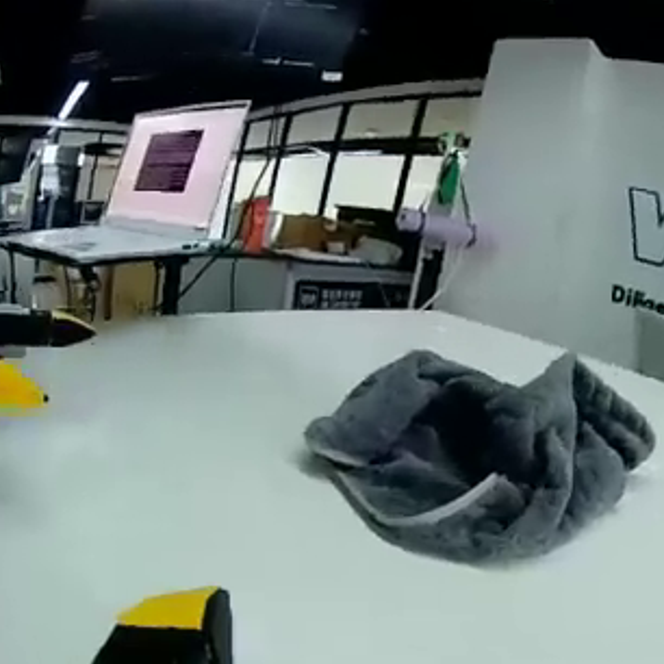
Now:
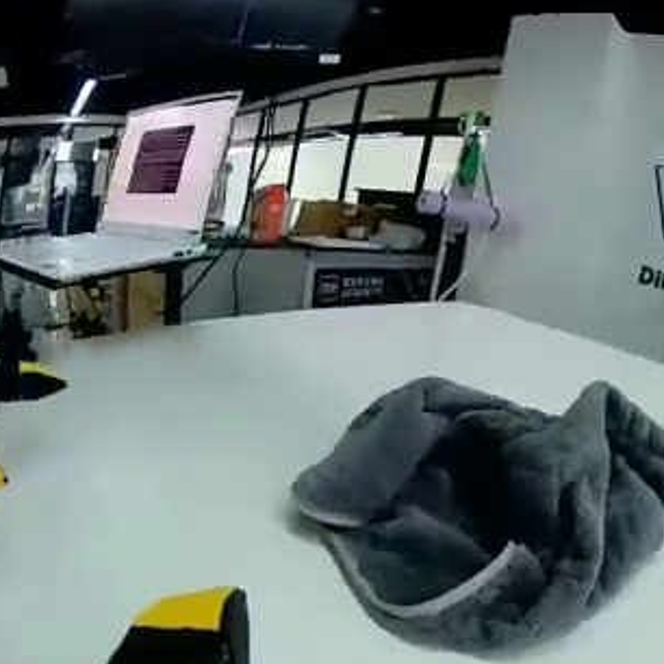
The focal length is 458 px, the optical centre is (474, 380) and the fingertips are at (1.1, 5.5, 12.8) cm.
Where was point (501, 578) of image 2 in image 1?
[487, 498]
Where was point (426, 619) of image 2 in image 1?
[424, 527]
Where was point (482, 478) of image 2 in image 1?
[467, 433]
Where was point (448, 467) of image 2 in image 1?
[436, 426]
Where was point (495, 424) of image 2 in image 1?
[479, 387]
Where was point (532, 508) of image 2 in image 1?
[511, 453]
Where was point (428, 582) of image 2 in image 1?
[424, 505]
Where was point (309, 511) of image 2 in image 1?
[322, 450]
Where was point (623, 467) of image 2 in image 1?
[589, 431]
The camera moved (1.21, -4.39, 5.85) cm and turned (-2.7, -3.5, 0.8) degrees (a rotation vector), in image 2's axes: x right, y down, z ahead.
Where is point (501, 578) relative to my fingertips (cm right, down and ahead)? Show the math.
Same point in image 1: (487, 498)
Lens distortion: too large to triangulate
Depth ≈ 22.8 cm
Right of the camera ≈ 1.4 cm
Down from the camera ≈ 10.6 cm
From the fingertips = (right, down, depth) − fingertips = (1.4, 10.6, 22.8) − (1.1, 5.5, 12.8) = (0.3, 5.1, 10.0) cm
Would closing now pinch that exact spot? no
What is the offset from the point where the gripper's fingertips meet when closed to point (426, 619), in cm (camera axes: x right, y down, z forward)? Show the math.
Same point in image 1: (424, 527)
Lens distortion: too large to triangulate
Depth ≈ 21.2 cm
Right of the camera ≈ -2.5 cm
Down from the camera ≈ 12.3 cm
From the fingertips = (right, down, depth) − fingertips = (-2.5, 12.3, 21.2) − (1.1, 5.5, 12.8) = (-3.6, 6.8, 8.4) cm
Would closing now pinch that exact spot? no
